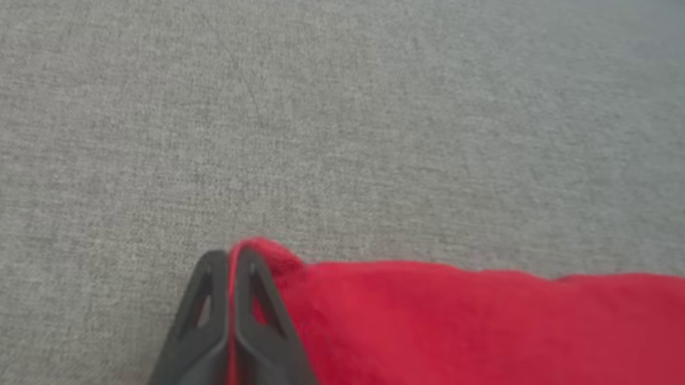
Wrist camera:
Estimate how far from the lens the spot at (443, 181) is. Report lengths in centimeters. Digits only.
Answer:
16.2
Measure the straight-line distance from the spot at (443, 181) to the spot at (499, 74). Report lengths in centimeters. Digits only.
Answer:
7.1
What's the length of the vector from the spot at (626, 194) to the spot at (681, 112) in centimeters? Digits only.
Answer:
7.7
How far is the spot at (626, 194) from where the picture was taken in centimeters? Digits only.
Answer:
18.9
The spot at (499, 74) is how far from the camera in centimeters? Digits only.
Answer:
20.9
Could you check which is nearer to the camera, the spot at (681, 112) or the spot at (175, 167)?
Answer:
spot at (175, 167)
